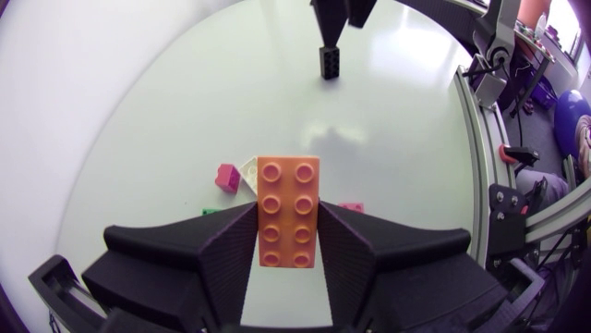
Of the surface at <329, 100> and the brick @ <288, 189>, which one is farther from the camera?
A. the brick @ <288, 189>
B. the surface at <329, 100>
B.
